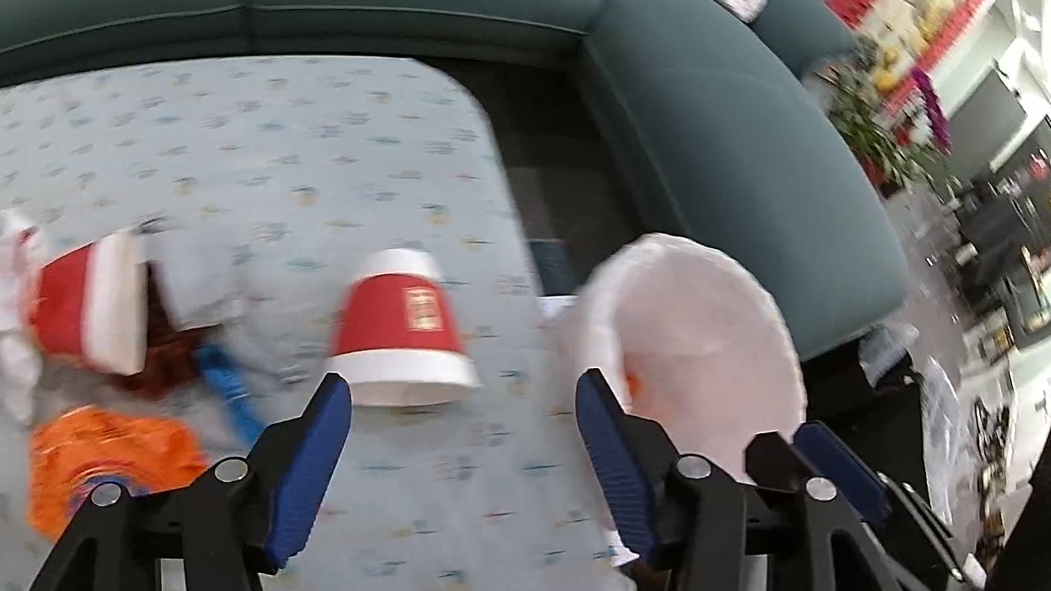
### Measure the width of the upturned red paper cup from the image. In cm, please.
around 7.7 centimetres

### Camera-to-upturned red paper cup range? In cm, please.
around 24.5 centimetres

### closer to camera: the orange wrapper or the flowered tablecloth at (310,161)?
the orange wrapper

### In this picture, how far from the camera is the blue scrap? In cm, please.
around 22.4 centimetres

